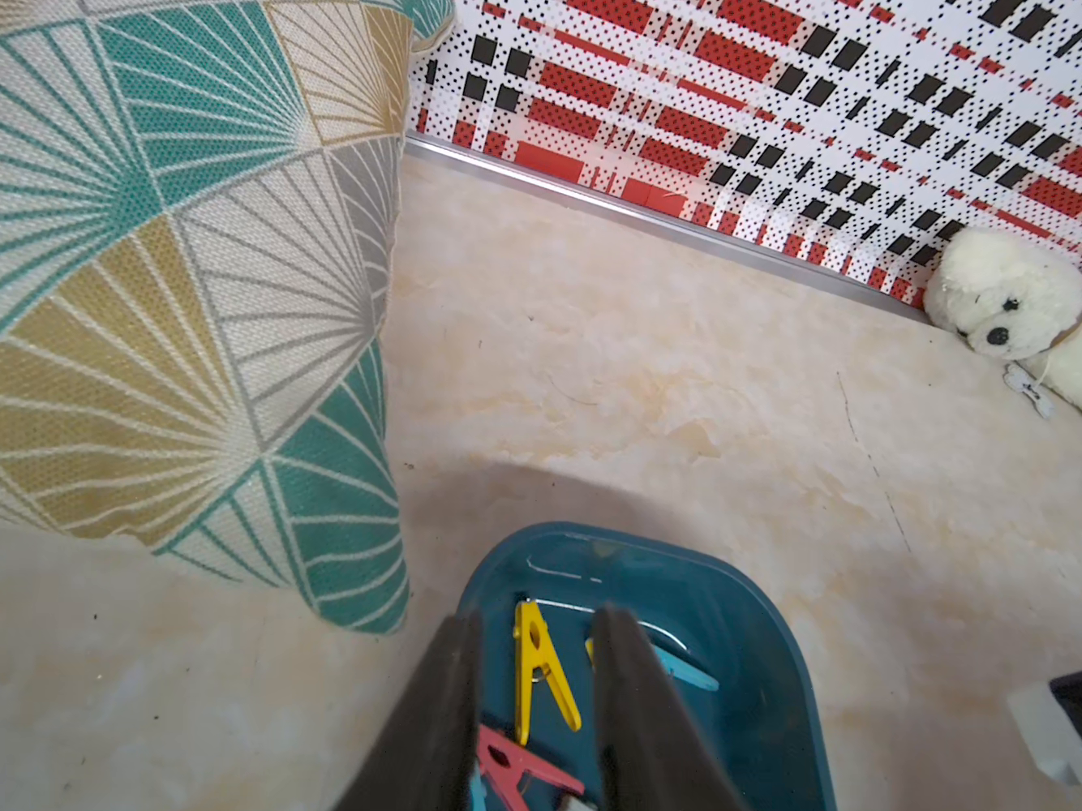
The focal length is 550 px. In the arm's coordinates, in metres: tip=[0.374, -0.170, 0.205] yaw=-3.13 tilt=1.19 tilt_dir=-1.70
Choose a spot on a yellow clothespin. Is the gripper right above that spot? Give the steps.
Yellow clothespin: at (543, 658)
Spot straight below the gripper: (381, 747)
Gap right in the picture ≈ 0.071 m
Gap up in the picture ≈ 0.034 m
Picture right, in the arm's axes = (cos(yaw), sin(yaw)) = (cos(-3.13), sin(-3.13)) = (-1.000, -0.012)
Picture up, in the arm's axes = (-sin(yaw), cos(yaw)) = (0.012, -1.000)
Move = gap right · picture right + gap up · picture up = 0.071 · (-1.000, -0.012) + 0.034 · (0.012, -1.000) = (-0.071, -0.035) m
Target = tip + move = (0.374, -0.170) + (-0.071, -0.035) = (0.303, -0.205) m
Length of the move = √((-0.071)² + (-0.035)²) = 0.079 m
Lined up (within 0.02 m)? 0.079 ≥ 0.02, so no
